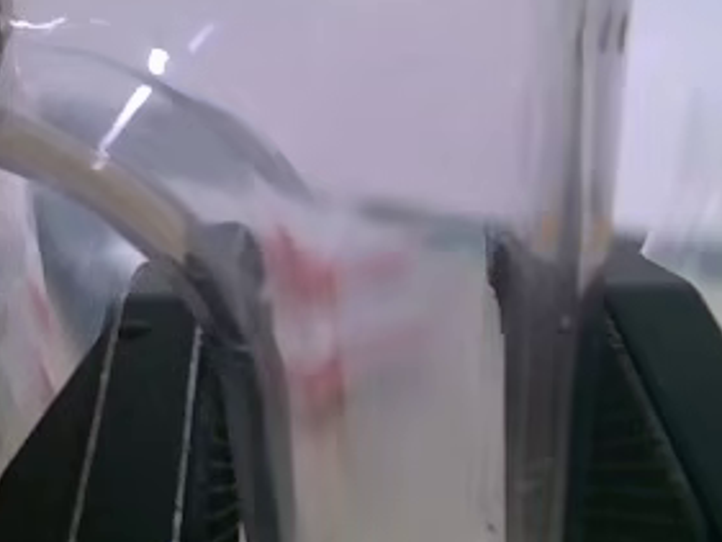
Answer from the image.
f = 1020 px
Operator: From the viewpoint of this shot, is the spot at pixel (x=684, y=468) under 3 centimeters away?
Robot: No.
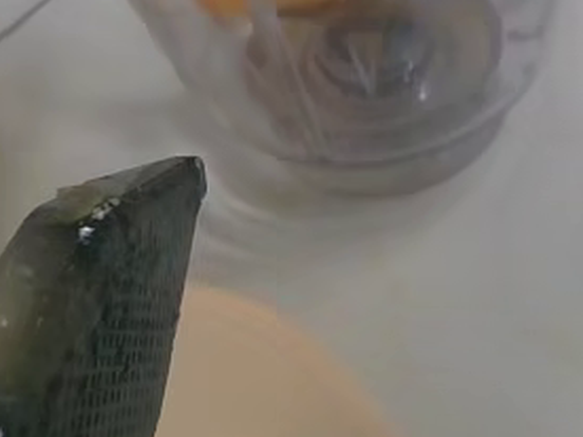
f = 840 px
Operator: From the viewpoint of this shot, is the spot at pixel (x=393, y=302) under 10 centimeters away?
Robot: No.
